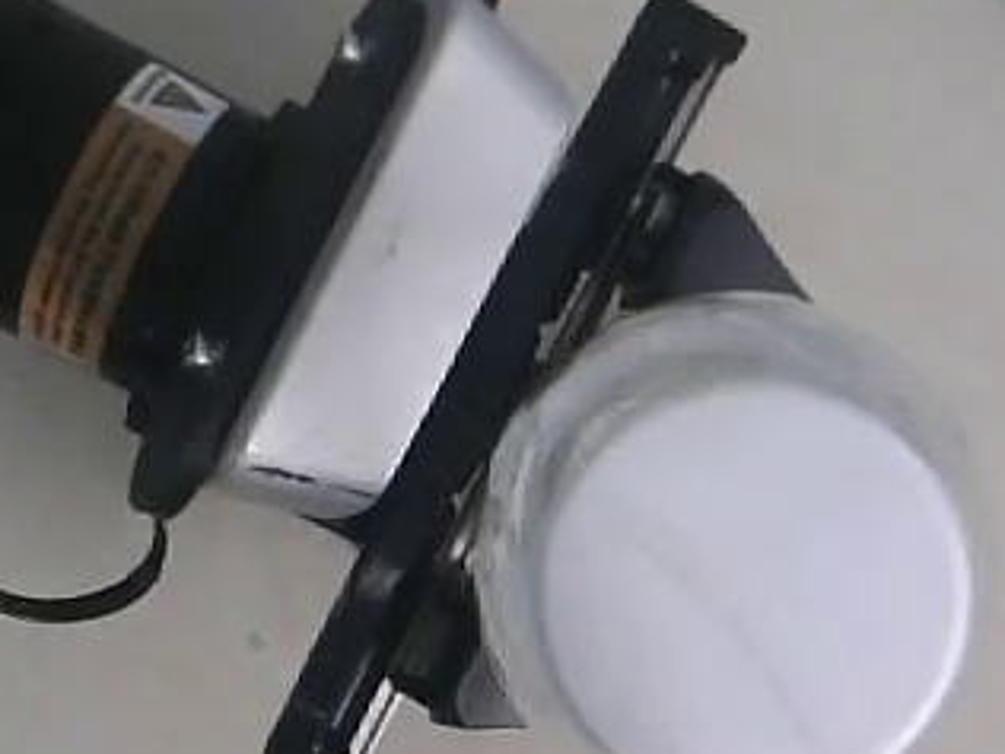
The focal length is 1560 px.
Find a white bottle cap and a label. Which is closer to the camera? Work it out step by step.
White bottle cap: at (752, 561), depth: about 14.8 cm
Label: at (157, 122), depth: about 28.0 cm
Depths: 14.8 < 28.0
Closer to the camera: white bottle cap
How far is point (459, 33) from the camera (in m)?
0.216
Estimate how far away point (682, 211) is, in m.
0.292
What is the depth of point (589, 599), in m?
0.149
